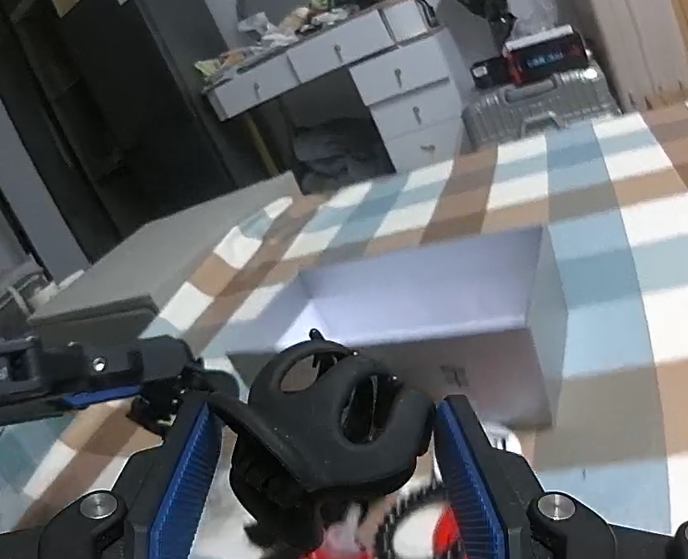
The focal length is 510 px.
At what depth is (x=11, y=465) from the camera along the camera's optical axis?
0.74 meters

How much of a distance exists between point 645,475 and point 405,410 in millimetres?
143

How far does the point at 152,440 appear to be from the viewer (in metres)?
0.37

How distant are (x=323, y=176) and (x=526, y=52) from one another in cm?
104.7

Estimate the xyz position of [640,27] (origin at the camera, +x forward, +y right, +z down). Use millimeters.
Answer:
(1292, 945, -793)

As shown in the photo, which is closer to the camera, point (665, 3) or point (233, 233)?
point (233, 233)

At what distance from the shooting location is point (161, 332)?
0.54 metres

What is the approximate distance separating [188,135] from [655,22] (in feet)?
6.14

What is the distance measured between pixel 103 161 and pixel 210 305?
226.0 cm

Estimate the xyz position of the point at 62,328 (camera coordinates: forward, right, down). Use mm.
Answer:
(727, -444, 79)

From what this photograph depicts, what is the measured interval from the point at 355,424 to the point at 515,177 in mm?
469

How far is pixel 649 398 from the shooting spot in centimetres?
21.3

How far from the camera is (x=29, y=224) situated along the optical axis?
111.89 inches

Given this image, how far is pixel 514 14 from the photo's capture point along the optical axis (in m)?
1.84

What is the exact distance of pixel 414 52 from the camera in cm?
165.3

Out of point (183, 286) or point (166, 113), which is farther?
point (166, 113)

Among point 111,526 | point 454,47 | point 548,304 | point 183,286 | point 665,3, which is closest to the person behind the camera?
point 111,526

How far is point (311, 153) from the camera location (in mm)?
2141

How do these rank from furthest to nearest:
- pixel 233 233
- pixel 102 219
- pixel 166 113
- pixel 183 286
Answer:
pixel 102 219
pixel 166 113
pixel 233 233
pixel 183 286

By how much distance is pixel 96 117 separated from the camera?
2316mm

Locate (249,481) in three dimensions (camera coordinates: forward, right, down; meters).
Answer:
(0.107, -0.021, 0.045)

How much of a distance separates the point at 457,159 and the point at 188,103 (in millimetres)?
1662

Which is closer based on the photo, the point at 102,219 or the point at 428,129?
the point at 428,129
